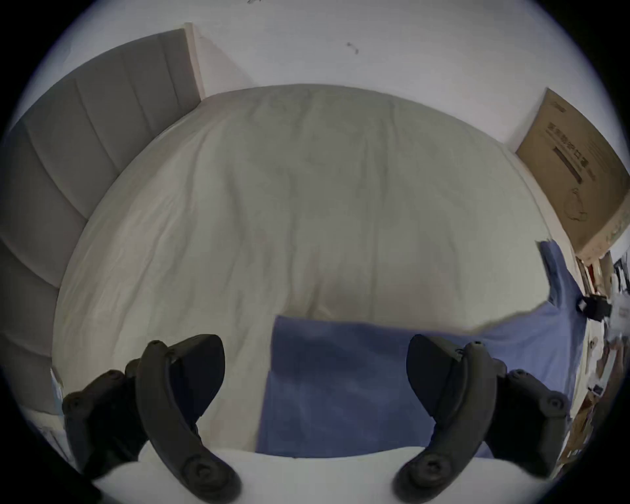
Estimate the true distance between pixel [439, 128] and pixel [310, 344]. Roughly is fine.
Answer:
56 centimeters
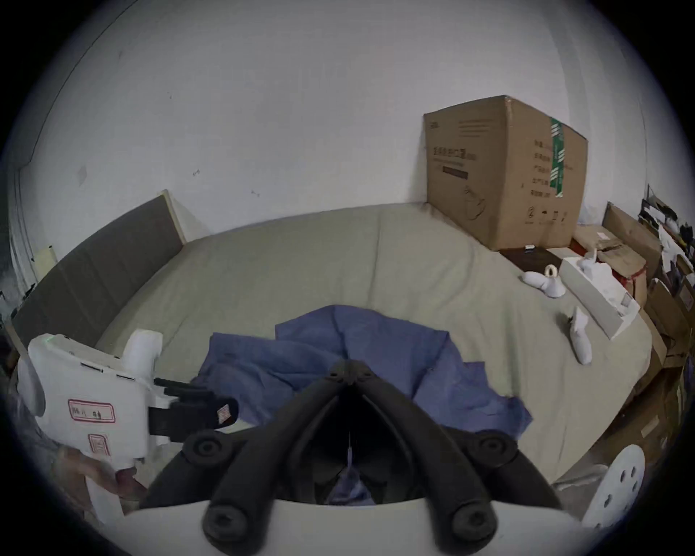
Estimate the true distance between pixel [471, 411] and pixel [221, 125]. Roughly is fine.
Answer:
137 centimeters
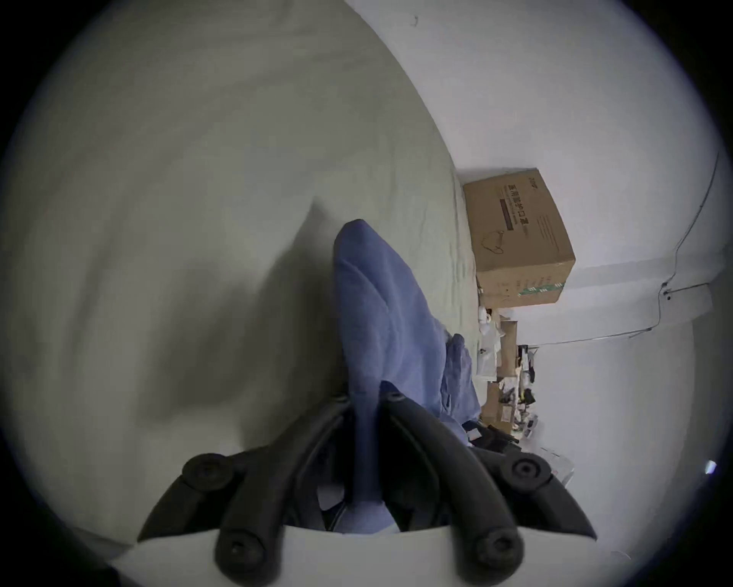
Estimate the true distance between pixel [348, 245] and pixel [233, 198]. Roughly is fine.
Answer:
7 centimeters
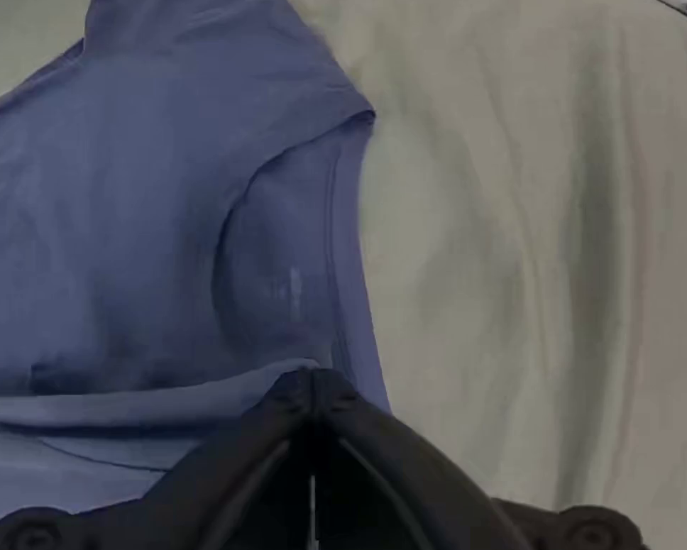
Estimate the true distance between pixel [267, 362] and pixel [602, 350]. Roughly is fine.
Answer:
15 centimeters
